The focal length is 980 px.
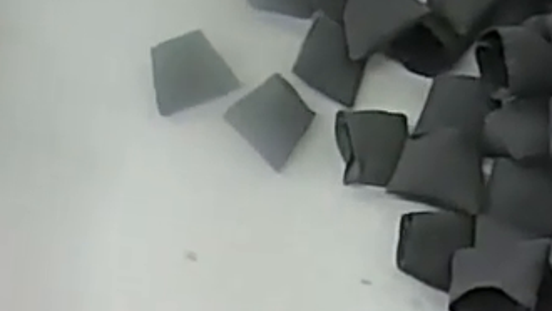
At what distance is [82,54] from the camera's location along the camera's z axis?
52.6 centimetres

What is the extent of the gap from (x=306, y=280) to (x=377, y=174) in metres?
0.062

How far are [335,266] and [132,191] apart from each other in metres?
0.107

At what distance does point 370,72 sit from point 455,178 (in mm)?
82

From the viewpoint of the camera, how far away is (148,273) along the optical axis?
458mm

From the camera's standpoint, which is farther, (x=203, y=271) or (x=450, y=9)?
(x=450, y=9)

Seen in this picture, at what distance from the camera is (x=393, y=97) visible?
0.499 metres

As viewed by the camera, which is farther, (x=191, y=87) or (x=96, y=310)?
(x=191, y=87)

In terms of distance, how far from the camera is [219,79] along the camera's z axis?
1.648ft

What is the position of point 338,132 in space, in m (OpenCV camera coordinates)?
(0.031, -0.011, 0.487)

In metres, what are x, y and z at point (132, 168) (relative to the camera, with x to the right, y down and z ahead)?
(-0.071, 0.006, 0.487)

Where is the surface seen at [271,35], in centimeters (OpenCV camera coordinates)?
(-0.2, -6.3, 51.8)

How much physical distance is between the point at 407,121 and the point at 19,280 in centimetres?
20.5

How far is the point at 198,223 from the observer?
1.544 ft

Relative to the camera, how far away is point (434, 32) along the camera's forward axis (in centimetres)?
49.6

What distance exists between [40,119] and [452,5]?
22.0cm

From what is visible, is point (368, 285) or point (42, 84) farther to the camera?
point (42, 84)

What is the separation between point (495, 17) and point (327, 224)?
143mm

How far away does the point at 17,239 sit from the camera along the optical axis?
0.471 meters

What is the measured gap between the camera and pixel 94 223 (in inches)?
18.63

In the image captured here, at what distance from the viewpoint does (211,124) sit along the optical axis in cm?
49.5
